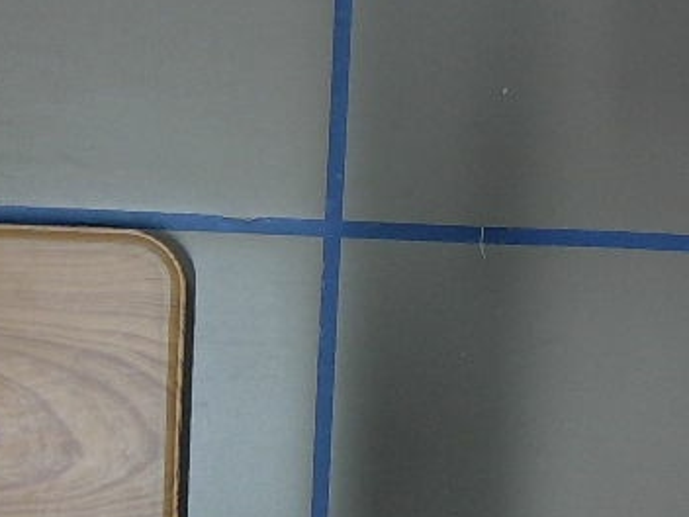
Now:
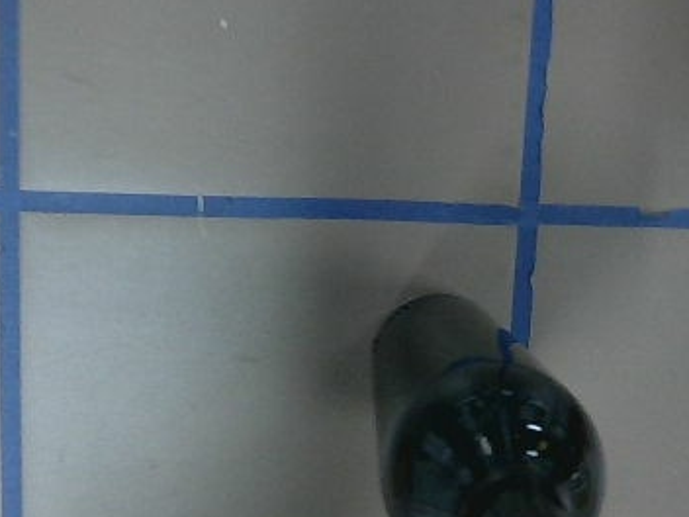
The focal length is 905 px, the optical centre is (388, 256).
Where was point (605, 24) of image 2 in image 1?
out of view
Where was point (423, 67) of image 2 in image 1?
[657, 128]
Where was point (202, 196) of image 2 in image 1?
[483, 227]
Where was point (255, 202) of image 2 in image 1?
[524, 232]
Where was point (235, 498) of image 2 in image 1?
[499, 474]
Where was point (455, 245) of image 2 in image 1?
[679, 268]
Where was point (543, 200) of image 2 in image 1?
out of view
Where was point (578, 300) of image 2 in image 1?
out of view
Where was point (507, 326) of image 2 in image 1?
out of view
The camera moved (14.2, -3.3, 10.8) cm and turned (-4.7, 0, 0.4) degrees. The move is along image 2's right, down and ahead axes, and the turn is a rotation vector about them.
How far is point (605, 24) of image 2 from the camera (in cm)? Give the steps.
In image 1: out of view, so can't triangulate
Estimated depth ≈ 42.4 cm
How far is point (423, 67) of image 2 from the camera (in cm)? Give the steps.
In image 1: (657, 128)
Lens distortion: small
With the camera's turn undone = (657, 128) rotated by (4.7, 0, -0.4) degrees = (660, 49)
Parallax in x = 660 − 423 = 237 px
Pixels from centre = 660 − 388 = 272 px
Depth = (focal length × move right − pixels from centre × move ahead) ÷ parallax = (905 × 14.2 − 272 × 10.8) ÷ 237 = (12851 − 2937.6) ÷ 237 = 9913.4 ÷ 237 = 41.8 cm
